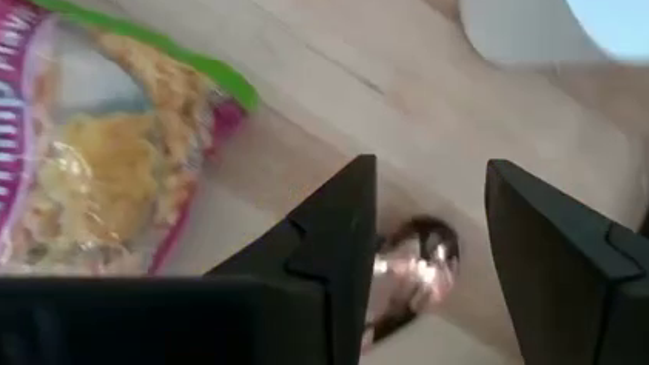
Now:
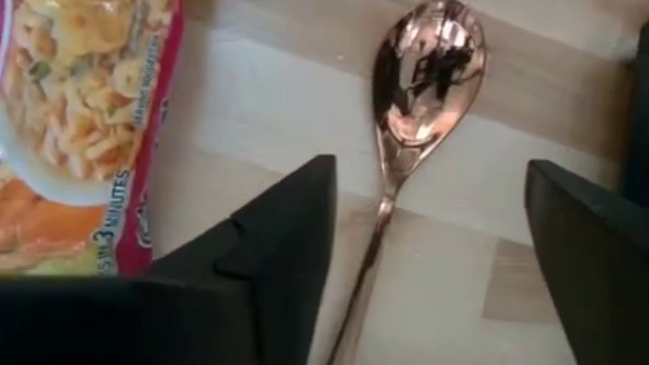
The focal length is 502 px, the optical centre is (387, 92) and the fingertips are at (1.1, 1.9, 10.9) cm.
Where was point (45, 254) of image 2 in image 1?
out of view
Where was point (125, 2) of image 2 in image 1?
[138, 199]
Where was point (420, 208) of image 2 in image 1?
out of view
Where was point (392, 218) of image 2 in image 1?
out of view
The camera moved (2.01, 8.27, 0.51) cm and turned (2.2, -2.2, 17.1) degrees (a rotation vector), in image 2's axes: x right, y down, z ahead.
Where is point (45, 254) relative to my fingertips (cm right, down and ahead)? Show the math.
Match in image 1: out of view, so can't triangulate
Depth by eye ≈ 13.6 cm
Right of the camera ≈ -9.4 cm
Down from the camera ≈ 4.5 cm
From the fingertips = (right, down, depth) − fingertips = (-9.4, 4.5, 13.6) − (1.1, 1.9, 10.9) = (-10.5, 2.6, 2.7) cm
Is that point where the fingertips would close? no
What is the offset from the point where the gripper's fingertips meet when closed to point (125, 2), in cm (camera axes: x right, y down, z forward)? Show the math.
Match in image 1: (138, 199)
Lens distortion: small
Without the rotation = (138, 199) rotated by (-2.2, 2.2, -17.1) degrees = (203, 283)
Shift in y = 283 − 2 = 281 px
Pixels from centre = 283 − 92 = 191 px
Depth = (focal length × move down − pixels from centre × move ahead) / shift = (502 × 8.27 − 191 × 0.51) / 281 = (4151.54 − 97.41) / 281 = 4054.13 / 281 = 14.4 cm
Right of the camera = (x − centre x) × depth / focal length = (125 − 387) × 14.4 / 502 = -7.5 cm
Down from the camera = (y − centre y) × depth / focal length = (2 − 92) × 14.4 / 502 = -2.6 cm
From the fingertips = (right, down, depth) − fingertips = (-7.5, -2.6, 14.4) − (1.1, 1.9, 10.9) = (-8.6, -4.5, 3.5) cm
Is that point where the fingertips would close? no
